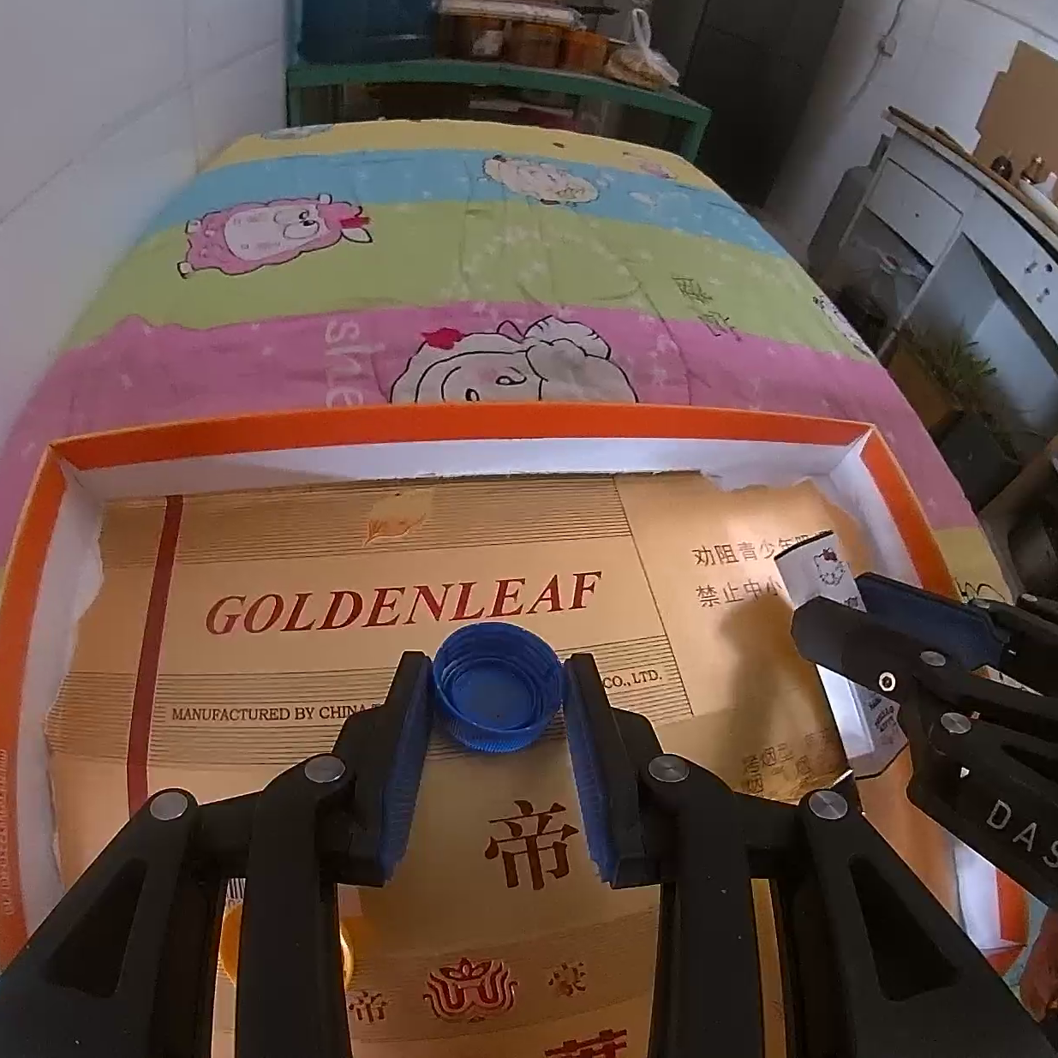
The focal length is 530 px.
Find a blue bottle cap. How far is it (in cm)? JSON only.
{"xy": [497, 688], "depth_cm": 12.6}
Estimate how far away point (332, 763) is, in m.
0.08
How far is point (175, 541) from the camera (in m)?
0.14
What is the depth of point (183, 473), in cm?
14.1
